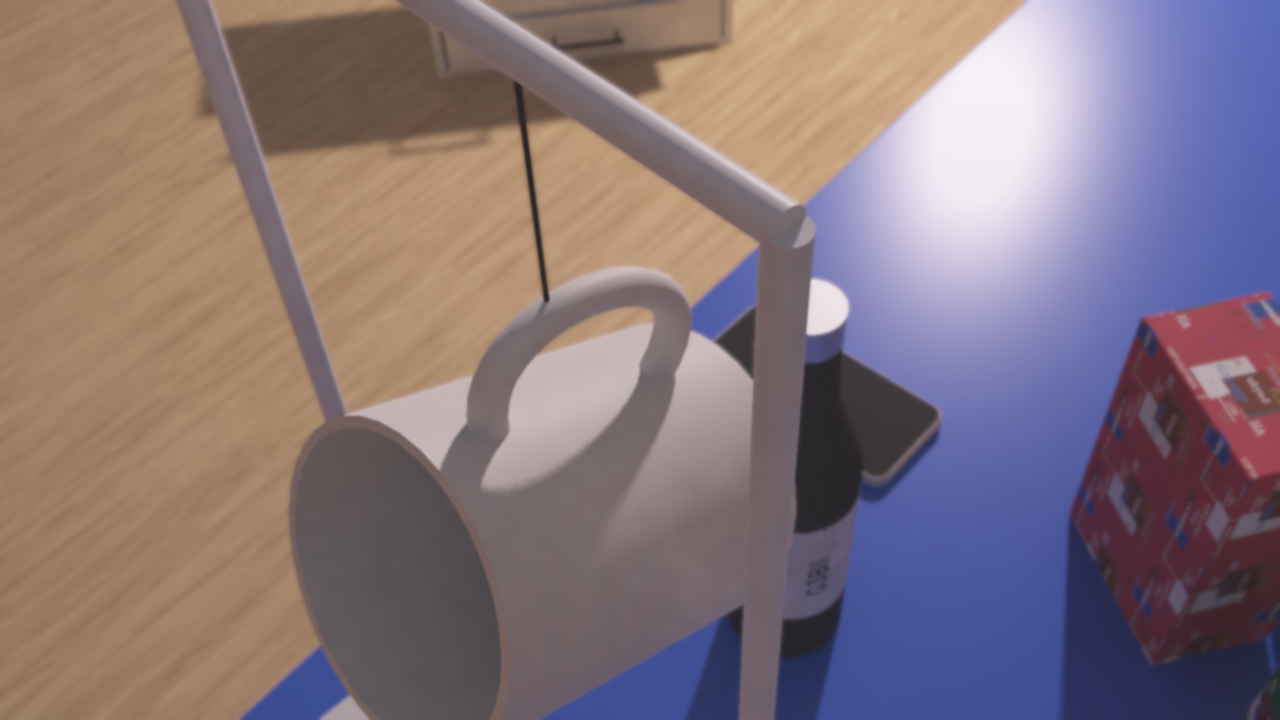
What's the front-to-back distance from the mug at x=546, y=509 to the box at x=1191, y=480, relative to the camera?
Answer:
by 284 millimetres
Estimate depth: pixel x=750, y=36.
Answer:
Approximately 2486 millimetres.
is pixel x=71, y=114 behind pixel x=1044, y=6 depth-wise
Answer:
yes
